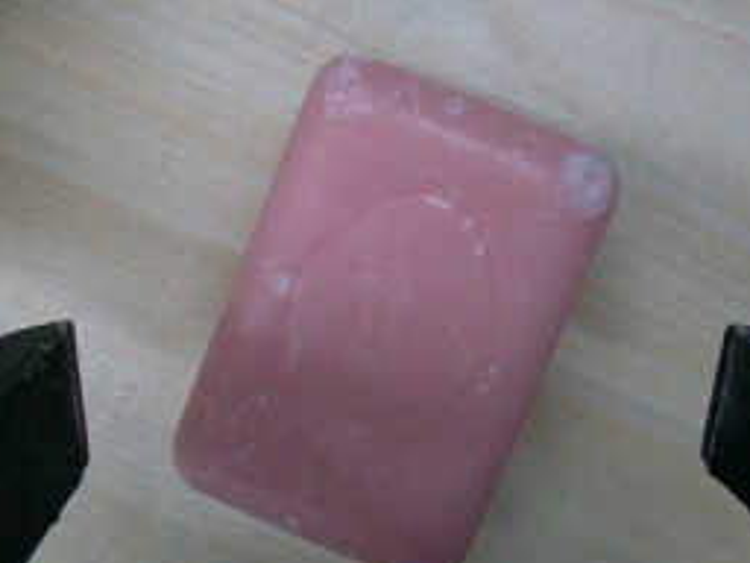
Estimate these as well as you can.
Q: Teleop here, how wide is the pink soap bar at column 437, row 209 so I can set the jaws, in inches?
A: 1.9 inches
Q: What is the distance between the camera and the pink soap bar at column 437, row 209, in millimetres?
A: 98 millimetres
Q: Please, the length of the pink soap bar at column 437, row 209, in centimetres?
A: 7.4 centimetres
